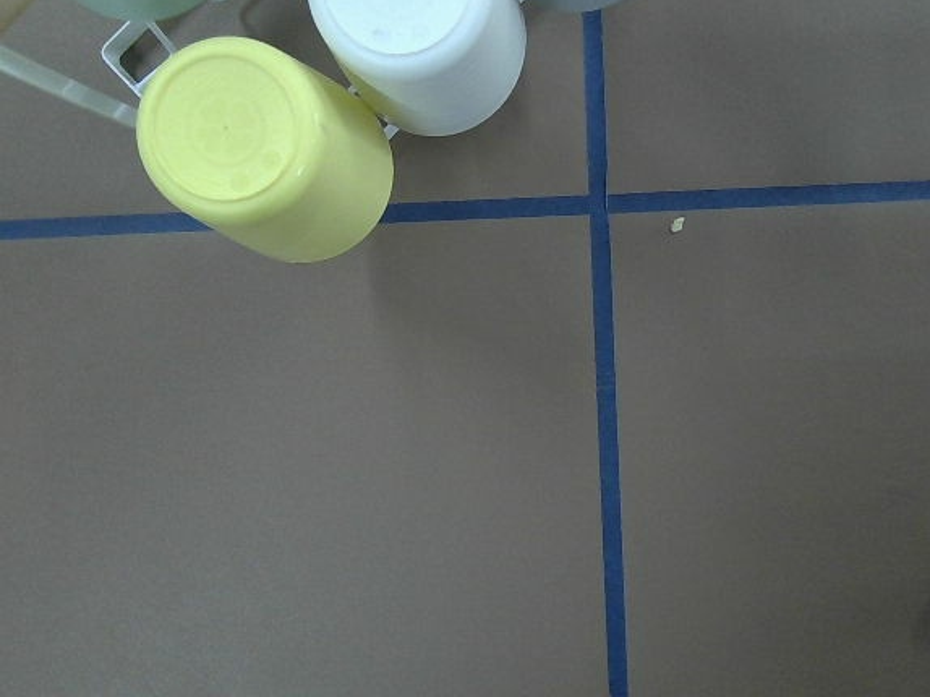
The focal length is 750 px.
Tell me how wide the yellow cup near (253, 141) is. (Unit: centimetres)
I'd put it at 5.8 centimetres.
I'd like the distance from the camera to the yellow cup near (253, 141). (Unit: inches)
8.9 inches.
